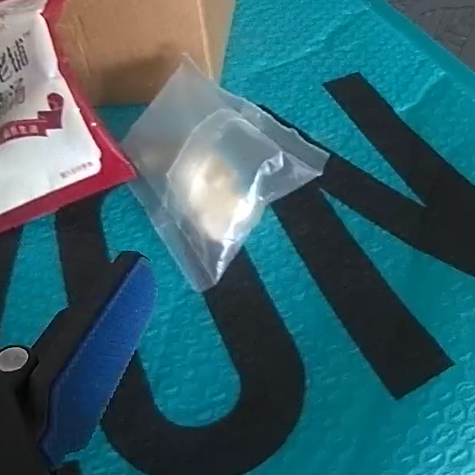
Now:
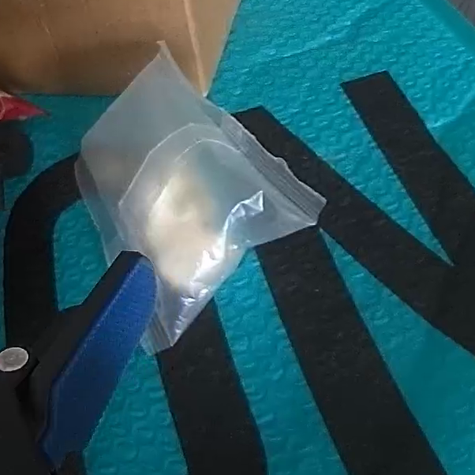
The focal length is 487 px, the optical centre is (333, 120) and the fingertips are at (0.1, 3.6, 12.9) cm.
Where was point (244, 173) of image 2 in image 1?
[265, 142]
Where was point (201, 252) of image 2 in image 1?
[233, 210]
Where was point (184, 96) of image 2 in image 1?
[210, 92]
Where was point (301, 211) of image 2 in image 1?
[310, 166]
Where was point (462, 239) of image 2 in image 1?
[431, 188]
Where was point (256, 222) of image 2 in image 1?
[277, 177]
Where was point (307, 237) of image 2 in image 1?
[310, 195]
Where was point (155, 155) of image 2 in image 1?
[195, 136]
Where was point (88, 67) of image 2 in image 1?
[118, 79]
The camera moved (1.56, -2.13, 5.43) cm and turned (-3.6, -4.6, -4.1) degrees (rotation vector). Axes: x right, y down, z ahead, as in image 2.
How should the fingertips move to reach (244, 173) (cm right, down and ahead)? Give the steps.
In image 1: (265, 142)
Lens distortion: small
Corrected for the turn = (265, 142) rotated by (3.6, 4.6, 4.1) degrees = (304, 108)
Parallax in y = 108 - 173 = -65 px
Pixels from centre = 108 - 120 = -12 px
Depth = (focal length * move down - pixels from centre * move ahead) / parallax = (487 * (-2.13) - (-12) * 5.43) / (-65) = (-1037.31 - (-65.16)) / (-65) = -972.15 / (-65) = 15.0 cm
Right of the camera = (x - centre x) * depth / focal length = (244 - 333) * 15.0 / 487 = -2.7 cm
Down from the camera = (y - centre y) * depth / focal length = (173 - 120) * 15.0 / 487 = 1.6 cm
From the fingertips = (right, down, depth) - fingertips = (-2.7, 1.6, 15.0) - (0.1, 3.6, 12.9) = (-2.8, -2.0, 2.1) cm
Between the fingers? no
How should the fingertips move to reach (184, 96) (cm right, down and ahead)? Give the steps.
In image 1: (210, 92)
Lens distortion: small
Corrected for the turn = (210, 92) rotated by (3.6, 4.6, 4.1) degrees = (254, 55)
Parallax in x = 254 - 184 = 70 px
Pixels from centre = 254 - 333 = -79 px
Depth = (focal length * move right - pixels from centre * move ahead) / parallax = (487 * 1.56 - (-79) * 5.43) / 70 = (759.72 - (-428.97)) / 70 = 1188.69 / 70 = 17.0 cm
Right of the camera ~ -5.4 cm
Down from the camera ~ -0.8 cm
From the fingertips = (right, down, depth) - fingertips = (-5.4, -0.8, 17.0) - (0.1, 3.6, 12.9) = (-5.5, -4.4, 4.1) cm
Between the fingers? no
